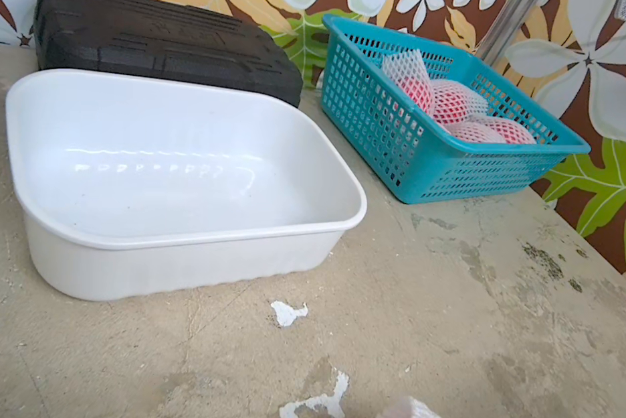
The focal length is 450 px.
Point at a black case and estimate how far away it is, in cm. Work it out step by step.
Position in the image: (109, 29)
Endpoints: (35, 21), (287, 58)
Size in pixels = √((287 - 35)² + (58 - 21)²) = 255 px
Actual size ≈ 23.7 cm
Distance from the camera = focal length · actual size / size in pixels = 450 · 23.7 / 255 = 41.8 cm
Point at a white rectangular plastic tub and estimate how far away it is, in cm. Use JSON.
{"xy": [180, 186], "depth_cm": 37.9}
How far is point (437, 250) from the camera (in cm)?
47.7
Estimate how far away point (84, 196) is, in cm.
32.9
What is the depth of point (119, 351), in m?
0.261
